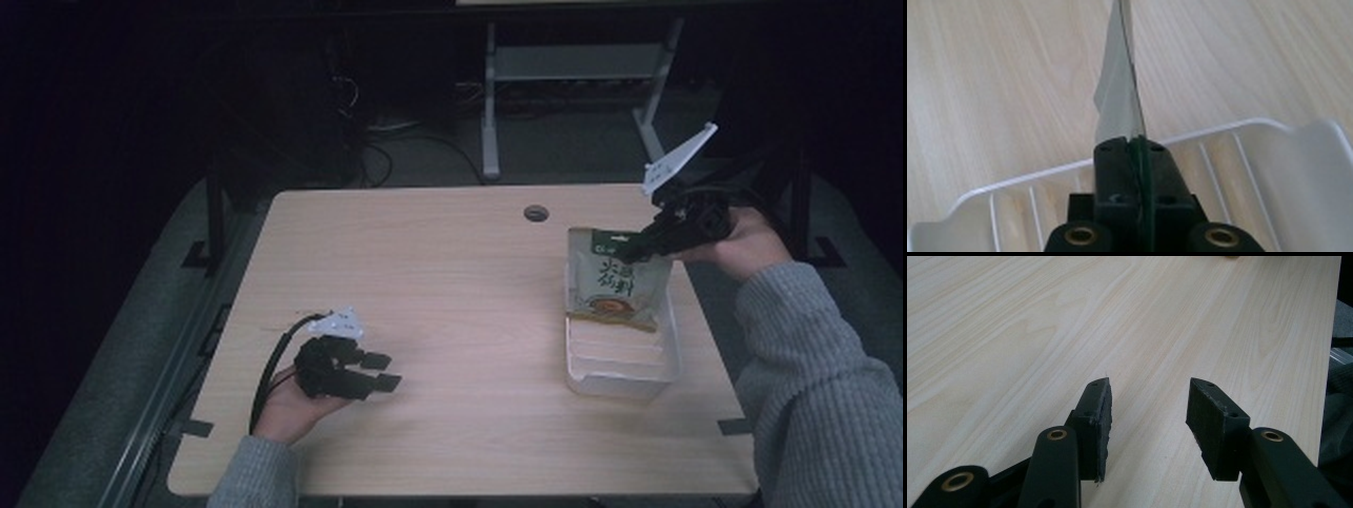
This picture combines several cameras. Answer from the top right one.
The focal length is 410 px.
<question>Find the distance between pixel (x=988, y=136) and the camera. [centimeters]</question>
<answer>31.3 cm.</answer>
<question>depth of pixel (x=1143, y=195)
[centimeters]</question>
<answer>8.5 cm.</answer>
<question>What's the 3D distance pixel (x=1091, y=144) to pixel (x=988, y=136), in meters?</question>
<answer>0.083 m.</answer>
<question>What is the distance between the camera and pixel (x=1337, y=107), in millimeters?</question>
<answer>328 mm.</answer>
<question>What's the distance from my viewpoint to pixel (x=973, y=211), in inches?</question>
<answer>11.1 in.</answer>
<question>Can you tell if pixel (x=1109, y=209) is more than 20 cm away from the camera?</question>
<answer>No.</answer>
